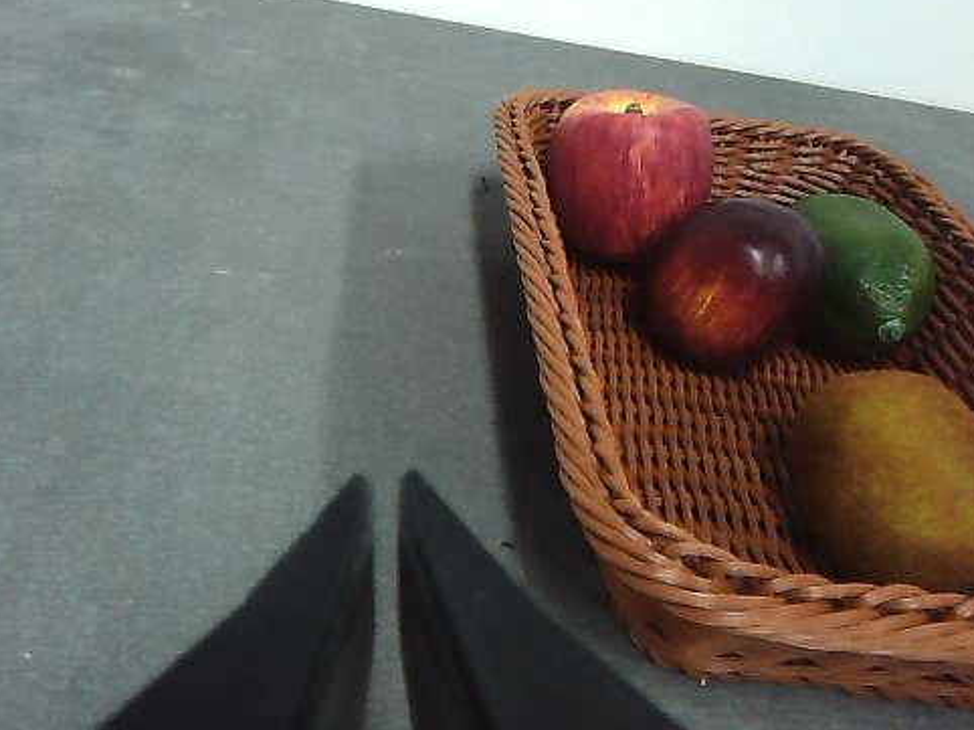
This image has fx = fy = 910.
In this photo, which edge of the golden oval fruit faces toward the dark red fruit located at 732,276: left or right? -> Left.
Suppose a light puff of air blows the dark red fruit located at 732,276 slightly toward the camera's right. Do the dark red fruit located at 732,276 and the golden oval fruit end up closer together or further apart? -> Closer together.
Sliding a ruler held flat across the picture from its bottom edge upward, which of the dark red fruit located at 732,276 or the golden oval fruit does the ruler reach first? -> The golden oval fruit.
